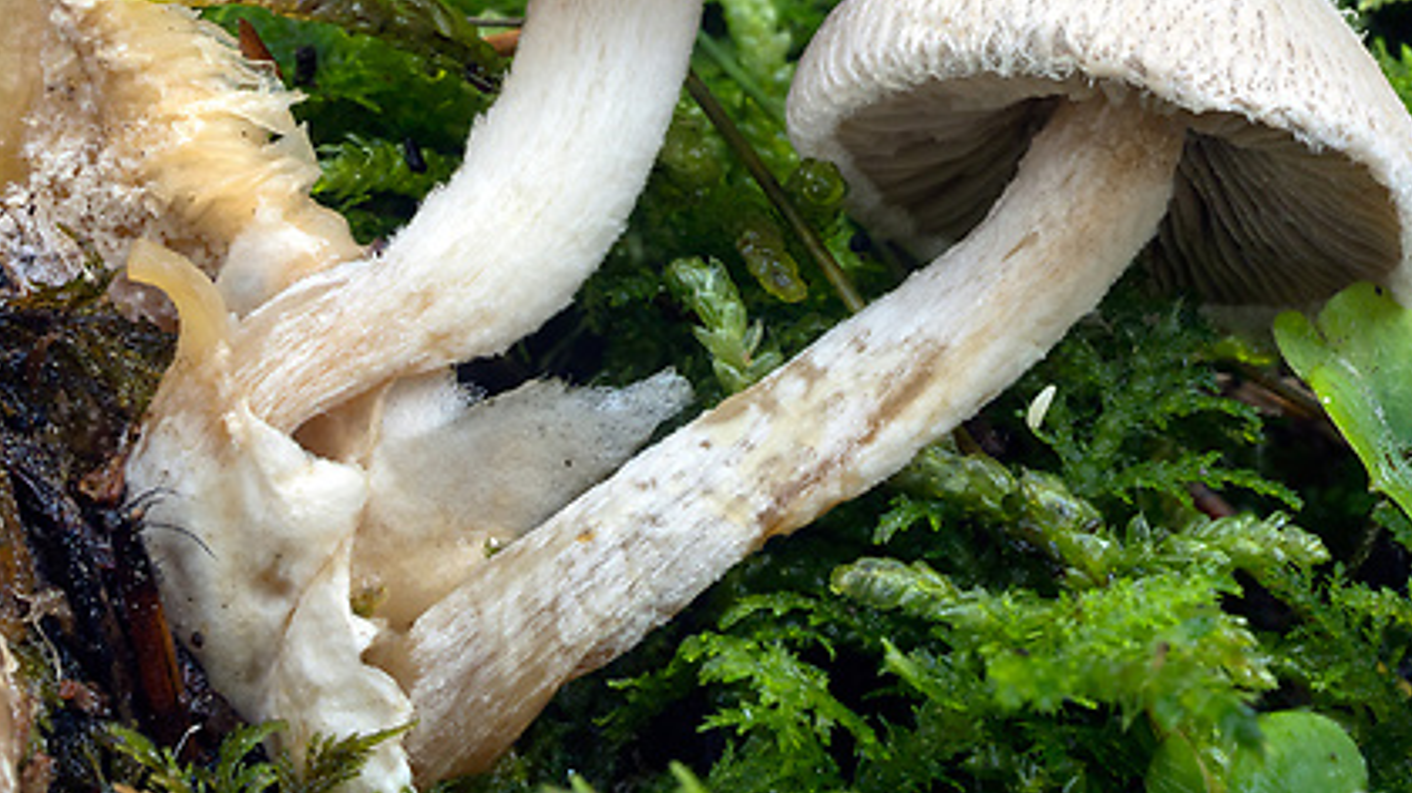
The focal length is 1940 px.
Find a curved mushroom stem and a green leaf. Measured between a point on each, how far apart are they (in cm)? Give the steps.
Curved mushroom stem: at (788, 441), depth ≈ 9.4 cm
Green leaf: at (1396, 411), depth ≈ 9.8 cm
Gap across the image ≈ 3.1 cm
Depth gap = 9.8 - 9.4 = 0.4 cm
Straight-line distance = sqrt(gap across the image^2 + depth gap^2) = sqrt(3.1^2 + 0.4^2) = 3.1 cm
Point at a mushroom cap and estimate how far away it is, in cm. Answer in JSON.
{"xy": [1148, 38], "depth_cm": 8.5}
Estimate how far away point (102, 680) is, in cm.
8.6
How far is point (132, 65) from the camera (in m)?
0.096
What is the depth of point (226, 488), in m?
0.087
